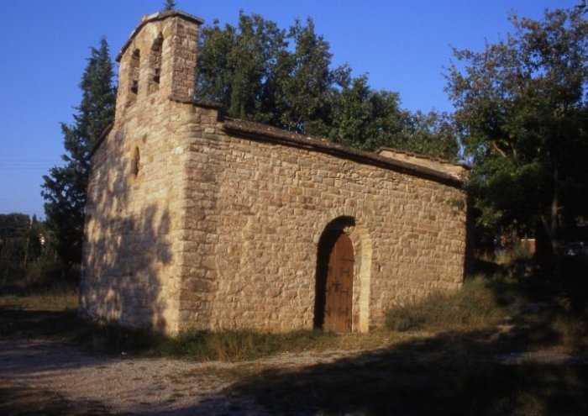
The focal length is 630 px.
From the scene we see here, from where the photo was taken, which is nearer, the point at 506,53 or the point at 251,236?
the point at 251,236

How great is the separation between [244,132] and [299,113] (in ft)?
60.4

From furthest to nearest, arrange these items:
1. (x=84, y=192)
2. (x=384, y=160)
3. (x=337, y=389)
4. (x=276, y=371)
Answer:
1. (x=84, y=192)
2. (x=384, y=160)
3. (x=276, y=371)
4. (x=337, y=389)

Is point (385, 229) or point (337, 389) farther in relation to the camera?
point (385, 229)

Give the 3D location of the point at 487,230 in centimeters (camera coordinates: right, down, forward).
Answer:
(546, 64, 1778)

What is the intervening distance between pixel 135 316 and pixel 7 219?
38025mm

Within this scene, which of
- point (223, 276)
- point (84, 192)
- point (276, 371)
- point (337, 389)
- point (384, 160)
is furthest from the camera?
point (84, 192)

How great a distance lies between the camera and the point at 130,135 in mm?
14211

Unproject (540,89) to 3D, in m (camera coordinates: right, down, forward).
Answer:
(5.47, -2.63, 13.99)

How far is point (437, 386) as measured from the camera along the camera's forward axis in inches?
297

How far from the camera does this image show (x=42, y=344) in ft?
42.2

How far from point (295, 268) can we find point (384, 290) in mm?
2567

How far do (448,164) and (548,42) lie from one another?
4.16 m

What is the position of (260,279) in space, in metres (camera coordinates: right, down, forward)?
(-0.64, 1.38, 12.19)

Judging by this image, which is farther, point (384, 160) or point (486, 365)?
point (384, 160)

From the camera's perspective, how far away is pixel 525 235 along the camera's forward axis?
1720 cm

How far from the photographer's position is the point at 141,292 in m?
12.6

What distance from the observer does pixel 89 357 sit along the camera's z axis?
1113 centimetres

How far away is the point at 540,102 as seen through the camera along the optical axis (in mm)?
13539

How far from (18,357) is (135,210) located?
3.81 m

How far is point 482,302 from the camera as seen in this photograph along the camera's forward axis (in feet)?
47.2

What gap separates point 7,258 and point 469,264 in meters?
23.7

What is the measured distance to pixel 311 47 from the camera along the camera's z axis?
31.9 metres
